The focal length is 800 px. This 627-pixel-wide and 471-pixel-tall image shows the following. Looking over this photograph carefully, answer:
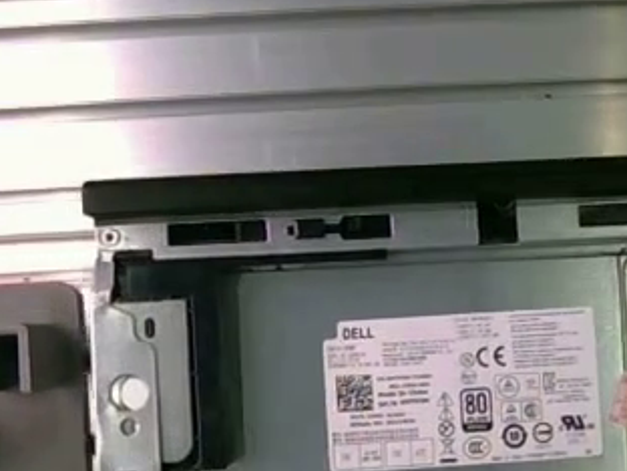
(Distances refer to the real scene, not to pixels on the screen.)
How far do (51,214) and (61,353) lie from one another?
6.7 cm

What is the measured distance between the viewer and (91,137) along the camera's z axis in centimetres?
39.1

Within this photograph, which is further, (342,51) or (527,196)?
(342,51)

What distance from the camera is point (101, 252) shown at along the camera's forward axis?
0.217 metres

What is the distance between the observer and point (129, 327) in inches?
8.26

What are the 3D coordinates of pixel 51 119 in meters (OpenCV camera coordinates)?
(-0.126, -0.055, 0.392)

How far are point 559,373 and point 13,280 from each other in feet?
0.886

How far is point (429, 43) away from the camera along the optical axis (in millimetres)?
395

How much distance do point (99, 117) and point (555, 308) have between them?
0.253 metres

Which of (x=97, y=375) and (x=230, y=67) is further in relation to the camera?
(x=230, y=67)

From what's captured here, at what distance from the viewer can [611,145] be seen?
38.9 centimetres

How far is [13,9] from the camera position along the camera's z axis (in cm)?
39.8

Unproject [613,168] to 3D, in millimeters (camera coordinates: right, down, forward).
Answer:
(81, -18, 215)

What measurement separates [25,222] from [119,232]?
190mm

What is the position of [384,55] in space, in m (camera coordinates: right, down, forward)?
(0.035, -0.087, 0.395)

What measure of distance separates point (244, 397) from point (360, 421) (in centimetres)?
3.3

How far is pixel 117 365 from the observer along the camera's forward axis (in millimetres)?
209

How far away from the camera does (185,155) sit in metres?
0.389

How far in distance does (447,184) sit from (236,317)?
6.8cm

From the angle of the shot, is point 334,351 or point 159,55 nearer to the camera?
point 334,351

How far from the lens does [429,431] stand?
8.63 inches
